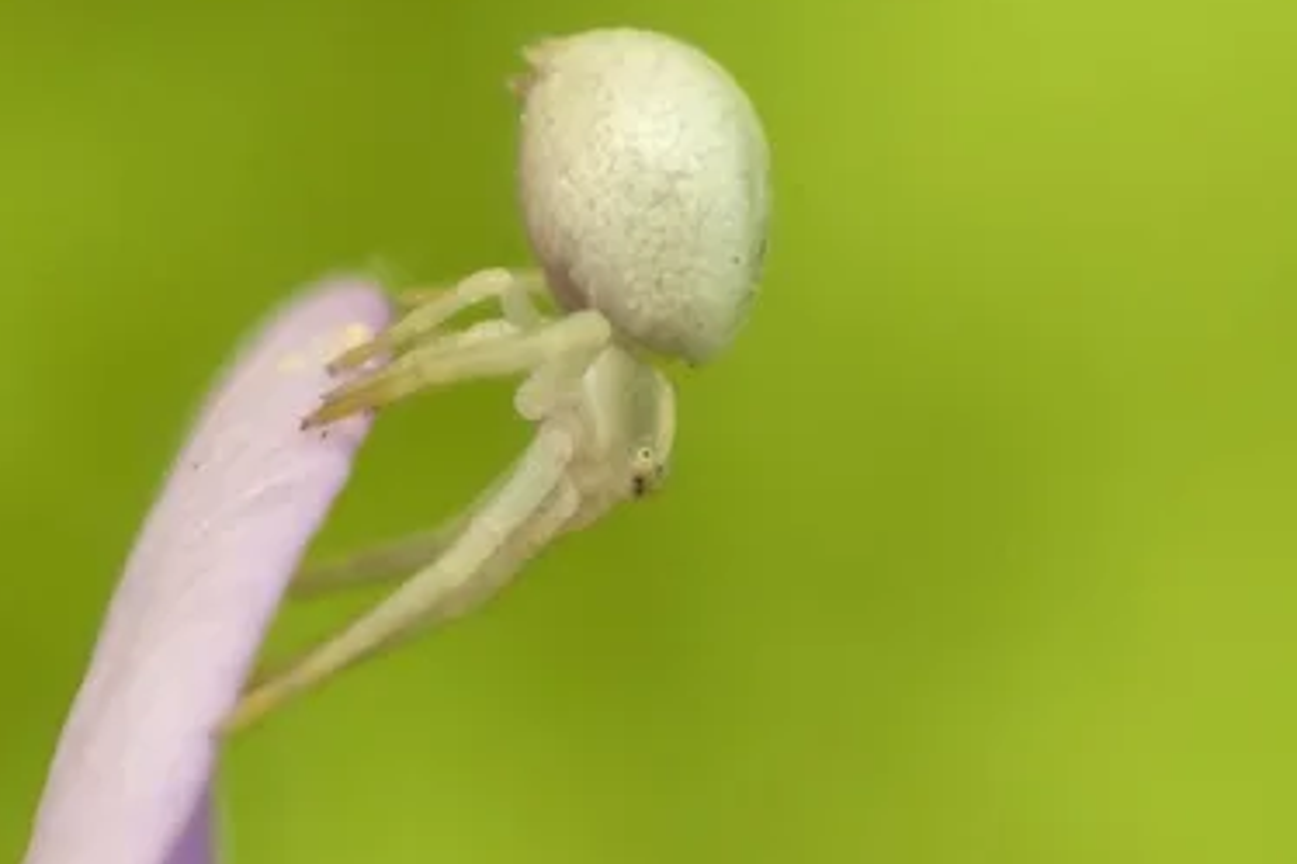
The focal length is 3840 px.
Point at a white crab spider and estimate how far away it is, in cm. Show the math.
Position in the image: (563, 324)
Edge pixels: (237, 726), (716, 67)
Span in pixels = √((716 - 237)² + (726 - 67)²) = 815 px
Physical span ≈ 1.4 cm
Distance from the camera = focal length · physical span / span in pixels = 3840 · 1.4 / 815 = 6.6 cm
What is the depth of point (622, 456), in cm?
7.3
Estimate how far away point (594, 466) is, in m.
0.073
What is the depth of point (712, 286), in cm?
6.6
